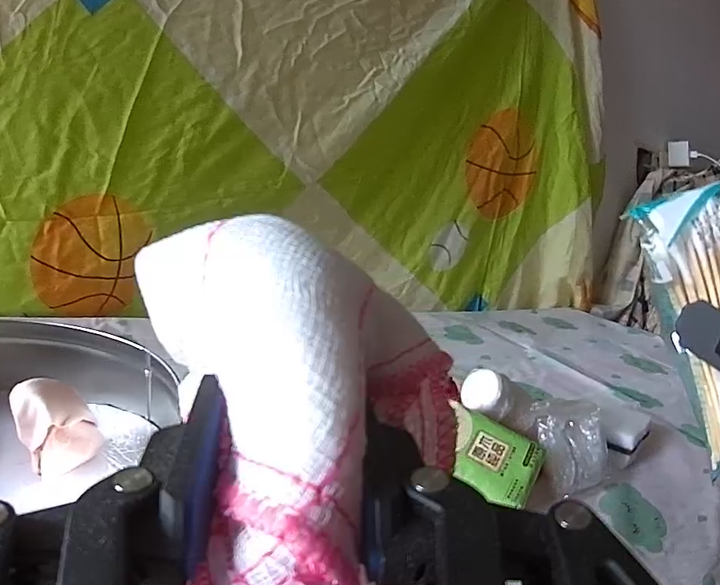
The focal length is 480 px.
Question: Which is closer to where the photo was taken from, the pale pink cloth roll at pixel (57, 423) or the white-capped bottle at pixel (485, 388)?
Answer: the pale pink cloth roll

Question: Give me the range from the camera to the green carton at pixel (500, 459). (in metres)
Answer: ~0.247 m

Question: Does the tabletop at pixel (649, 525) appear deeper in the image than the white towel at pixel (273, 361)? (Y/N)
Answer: Y

